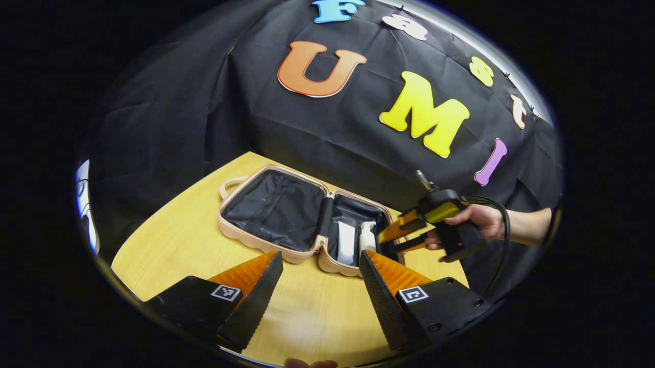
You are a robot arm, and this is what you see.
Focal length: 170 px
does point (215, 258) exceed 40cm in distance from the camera no
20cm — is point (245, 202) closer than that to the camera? no
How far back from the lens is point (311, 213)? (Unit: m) Approximately 0.393m.
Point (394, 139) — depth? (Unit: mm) I'd estimate 536mm.
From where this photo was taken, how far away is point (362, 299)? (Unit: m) 0.268m from the camera.
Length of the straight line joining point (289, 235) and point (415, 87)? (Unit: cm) Around 66.5cm, point to point.
